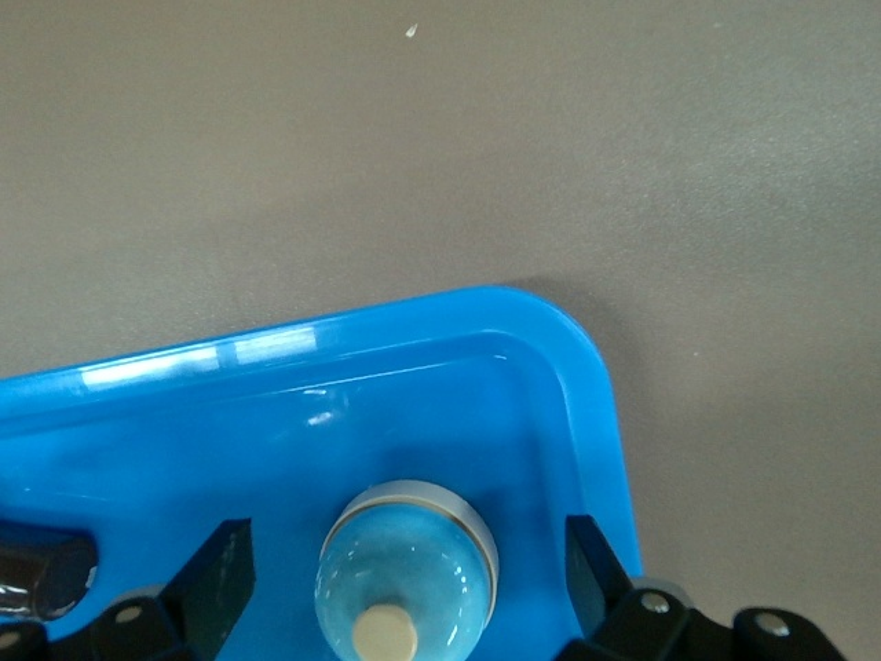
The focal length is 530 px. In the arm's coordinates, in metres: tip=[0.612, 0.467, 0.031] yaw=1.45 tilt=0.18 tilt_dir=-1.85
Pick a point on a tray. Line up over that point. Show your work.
Tray: at (472, 391)
Where the gripper would land: (414, 514)
Offset right in the picture: about 0.017 m
Offset up in the picture: about 0.036 m
Picture right, in the arm's axes = (cos(yaw), sin(yaw)) = (cos(1.45), sin(1.45)) = (0.121, 0.993)
Picture up, in the arm's axes = (-sin(yaw), cos(yaw)) = (-0.993, 0.121)
Move = offset right * picture right + offset up * picture up = 0.017 * (0.121, 0.993) + 0.036 * (-0.993, 0.121) = (-0.034, 0.021) m
Goal = tip + move = (0.612, 0.467) + (-0.034, 0.021) = (0.578, 0.488) m
Distance to move = sqrt((-0.034)^2 + 0.021^2) = 0.040 m
Already lined up (within 0.02 m)? 0.040 >= 0.02, so no
